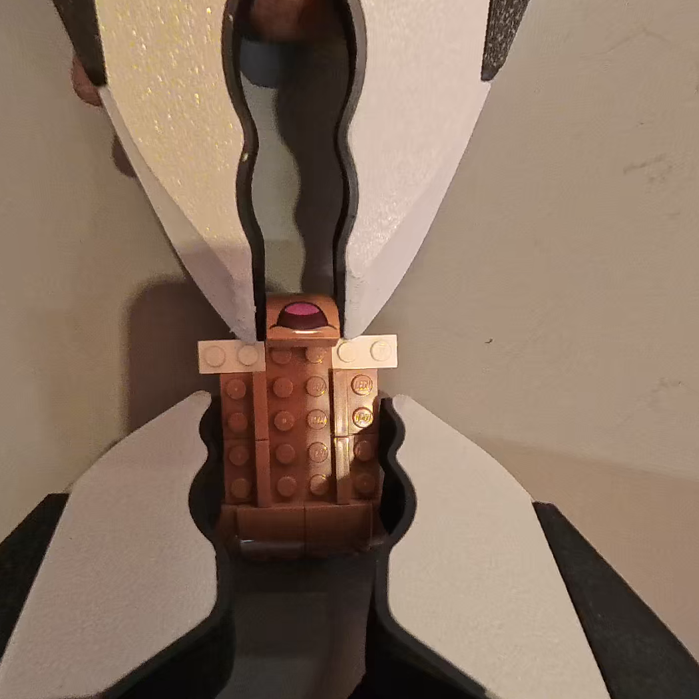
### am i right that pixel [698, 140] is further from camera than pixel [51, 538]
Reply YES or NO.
YES

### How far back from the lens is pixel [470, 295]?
0.173 m

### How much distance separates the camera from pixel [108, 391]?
0.152 m

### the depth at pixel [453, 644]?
0.065 m

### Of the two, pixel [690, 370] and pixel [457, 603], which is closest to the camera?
pixel [457, 603]

